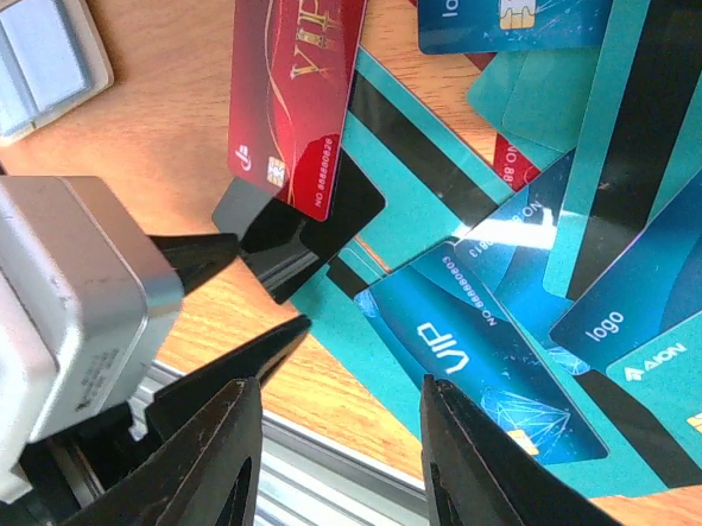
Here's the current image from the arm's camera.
Suppose the picture is reflected across a vertical line. Would the red card near <299, 4> then sit to the right or left of the teal VIP card near <653, 111>? Right
Coming at the teal VIP card near <653, 111> from the side opposite the gripper: is that from the right or left in the image? Right
If you rotated this photo by 180 degrees, would the red card near <299, 4> be the lower of the two, compared with the teal VIP card near <653, 111>? Yes
